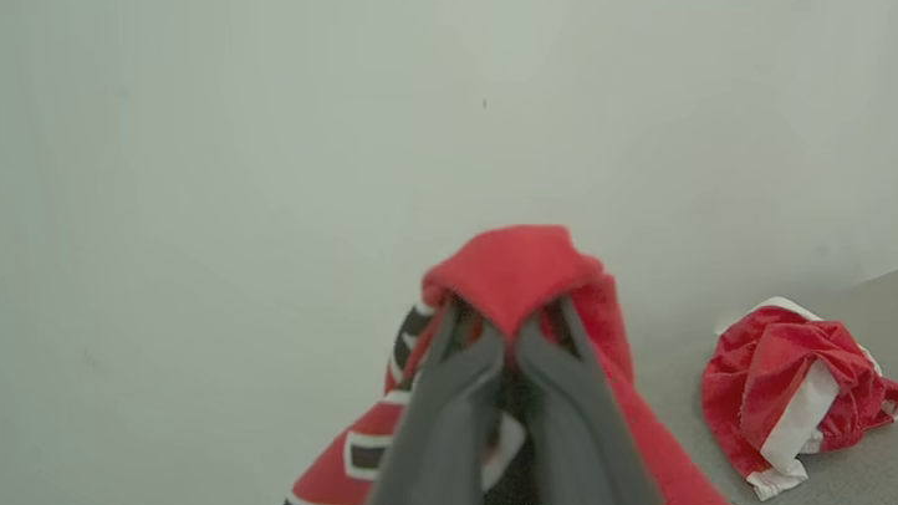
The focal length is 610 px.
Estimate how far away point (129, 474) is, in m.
0.57
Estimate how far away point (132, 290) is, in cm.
52.7
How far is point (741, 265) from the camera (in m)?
1.08
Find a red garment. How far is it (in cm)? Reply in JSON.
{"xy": [799, 394], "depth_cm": 48.9}
